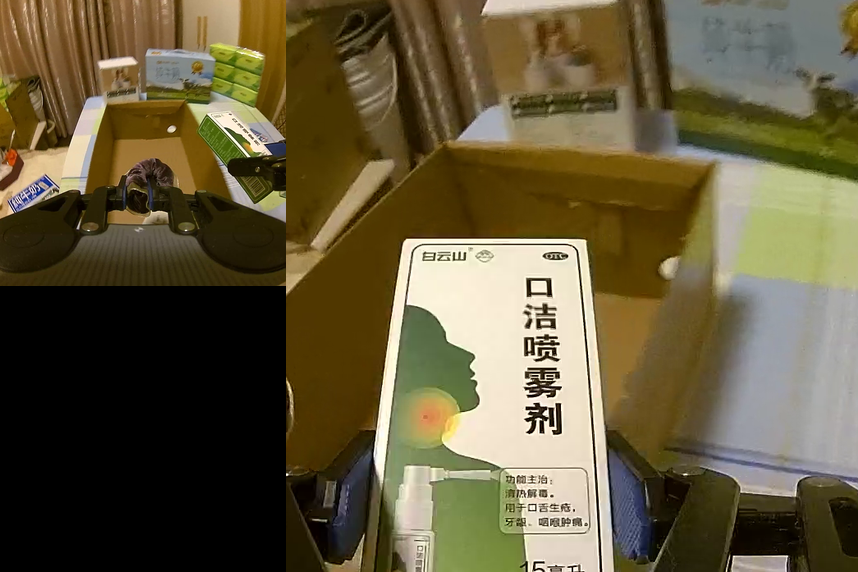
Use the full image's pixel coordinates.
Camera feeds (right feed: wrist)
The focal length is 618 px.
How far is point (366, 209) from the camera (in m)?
1.410
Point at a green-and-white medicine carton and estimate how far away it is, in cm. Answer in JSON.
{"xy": [490, 427], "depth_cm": 13.3}
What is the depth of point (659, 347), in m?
0.292
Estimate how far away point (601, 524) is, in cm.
11.8
